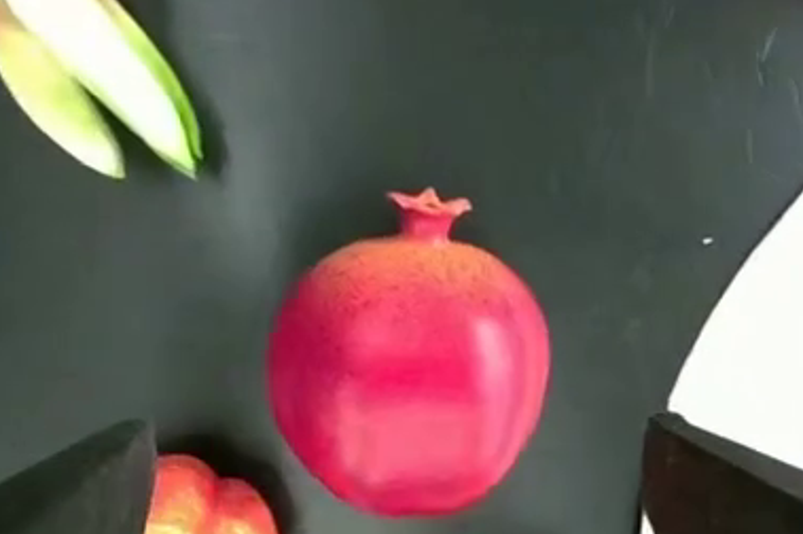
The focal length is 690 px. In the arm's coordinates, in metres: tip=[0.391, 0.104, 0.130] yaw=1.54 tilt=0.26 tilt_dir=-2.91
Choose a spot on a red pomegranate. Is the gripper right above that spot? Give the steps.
Red pomegranate: pixel (409, 367)
Going straight down, the gripper lands at: (405, 383)
Offset right in the image: about 0.001 m
Offset up in the image: about 0.004 m
Image right, in the arm's axes = (cos(yaw), sin(yaw)) = (cos(1.54), sin(1.54)) = (0.031, 1.000)
Image up, in the arm's axes = (-sin(yaw), cos(yaw)) = (-1.000, 0.031)
Move = offset right * image right + offset up * image up = 0.001 * (0.031, 1.000) + 0.004 * (-1.000, 0.031) = (-0.004, 0.001) m
Target = tip + move = (0.391, 0.104) + (-0.004, 0.001) = (0.387, 0.105) m
Distance to move = sqrt((-0.004)^2 + 0.001^2) = 0.004 m
Lined up (within 0.02 m)? 0.004 < 0.02, so yes
